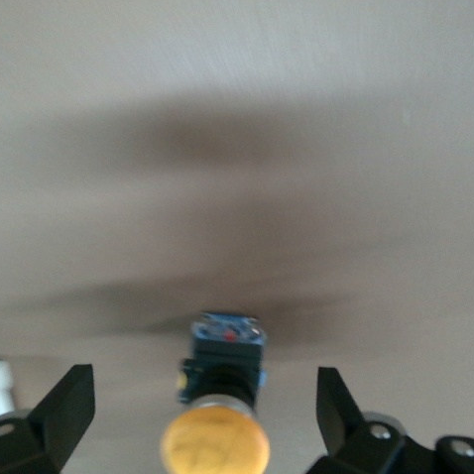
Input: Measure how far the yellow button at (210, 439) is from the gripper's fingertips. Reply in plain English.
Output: The yellow button at (210, 439) lies roughly 2.8 cm from the fingertips.
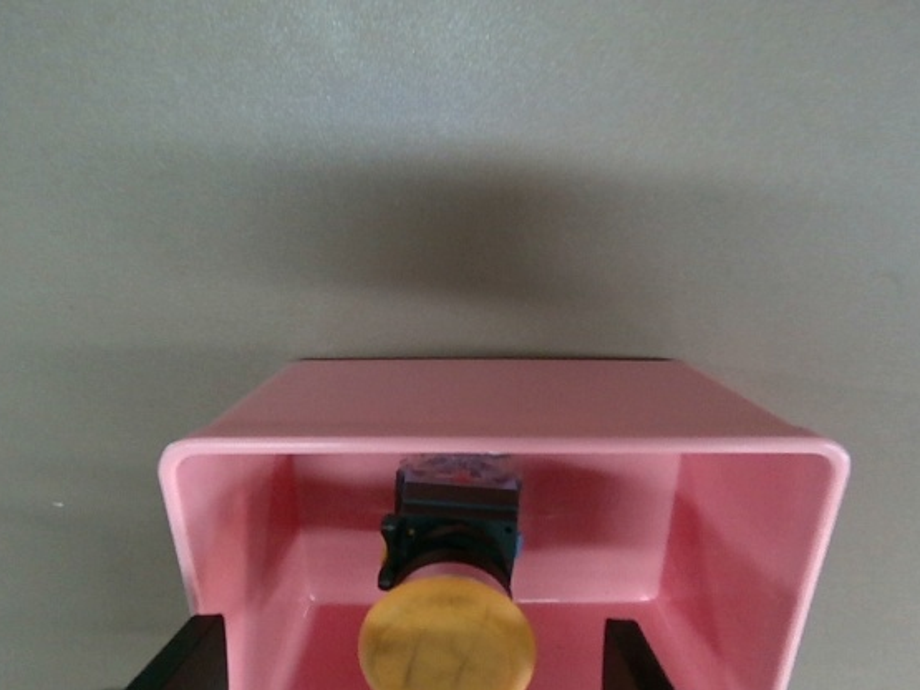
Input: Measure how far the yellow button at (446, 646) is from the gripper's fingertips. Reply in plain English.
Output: The yellow button at (446, 646) lies roughly 3.4 cm from the fingertips.
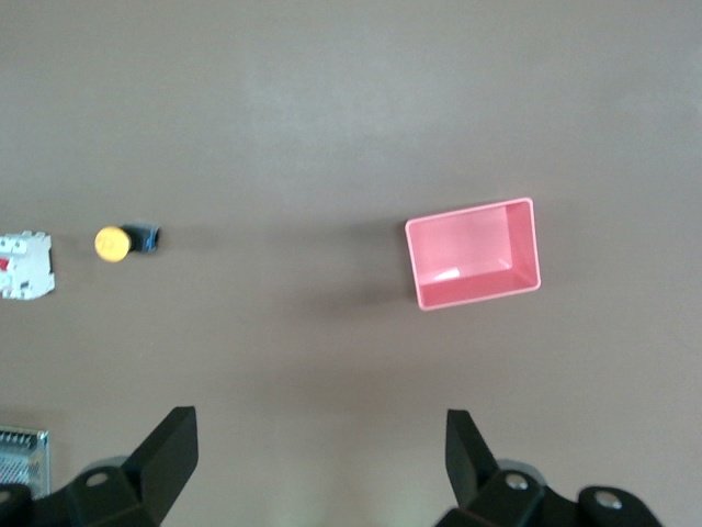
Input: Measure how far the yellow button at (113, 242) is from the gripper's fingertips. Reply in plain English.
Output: The yellow button at (113, 242) lies roughly 42.2 cm from the fingertips.
